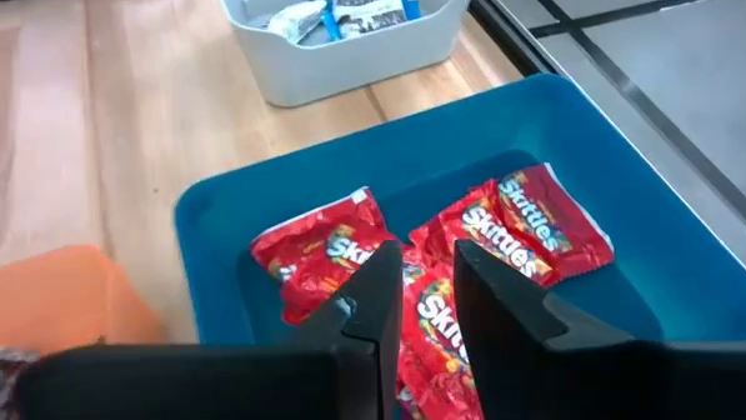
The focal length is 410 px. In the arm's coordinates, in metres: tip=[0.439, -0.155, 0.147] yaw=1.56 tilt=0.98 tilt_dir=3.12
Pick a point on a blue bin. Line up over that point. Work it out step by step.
Blue bin: pixel (214, 220)
Where the gripper would land: (413, 368)
Gap right in the image ≈ -0.114 m
Gap up in the image ≈ 0.072 m
Image right, in the arm's axes = (cos(yaw), sin(yaw)) = (cos(1.56), sin(1.56)) = (0.011, 1.000)
Image up, in the arm's axes = (-sin(yaw), cos(yaw)) = (-1.000, 0.011)
Move = gap right * image right + gap up * image up = -0.114 * (0.011, 1.000) + 0.072 * (-1.000, 0.011) = (-0.073, -0.113) m
New position = tip + move = (0.439, -0.155) + (-0.073, -0.113) = (0.366, -0.268) m
Distance to move = sqrt((-0.073)^2 + (-0.113)^2) = 0.135 m
Lined up already (within 0.02 m)? 0.135 >= 0.02, so no
